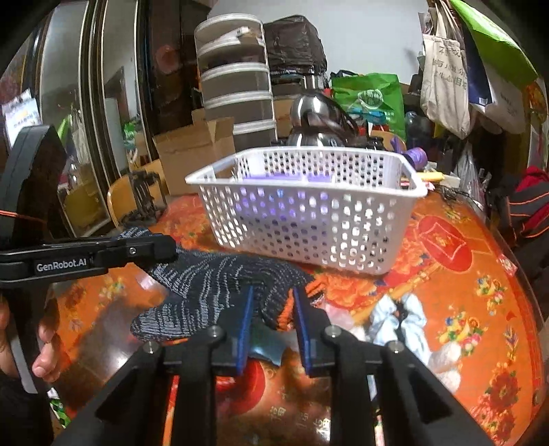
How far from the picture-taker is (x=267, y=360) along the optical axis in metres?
0.165

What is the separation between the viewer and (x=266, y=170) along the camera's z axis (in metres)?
0.436

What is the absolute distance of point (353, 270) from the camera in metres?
0.251

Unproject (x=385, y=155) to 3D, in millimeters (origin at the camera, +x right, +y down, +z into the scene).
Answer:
(203, -143, 318)

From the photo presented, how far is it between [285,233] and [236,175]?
19.4cm

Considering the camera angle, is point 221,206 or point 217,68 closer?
point 221,206

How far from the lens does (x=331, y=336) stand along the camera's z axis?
7.0 cm

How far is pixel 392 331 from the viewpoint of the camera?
0.431ft

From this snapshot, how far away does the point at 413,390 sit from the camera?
0.152ft

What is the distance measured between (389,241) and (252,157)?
32.1cm

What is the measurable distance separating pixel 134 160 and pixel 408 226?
2.104 meters

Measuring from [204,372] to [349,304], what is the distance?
207 mm

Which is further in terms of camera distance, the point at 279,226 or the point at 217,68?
the point at 217,68

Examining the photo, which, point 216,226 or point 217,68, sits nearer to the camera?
point 216,226

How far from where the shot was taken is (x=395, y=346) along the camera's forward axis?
6.2cm

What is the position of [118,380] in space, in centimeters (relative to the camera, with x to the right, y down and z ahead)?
(-5.1, 4.8, 4.3)

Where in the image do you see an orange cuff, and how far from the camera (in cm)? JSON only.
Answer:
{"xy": [285, 314], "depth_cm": 10.5}

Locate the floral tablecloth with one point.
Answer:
(474, 295)

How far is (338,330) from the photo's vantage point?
7.3 cm
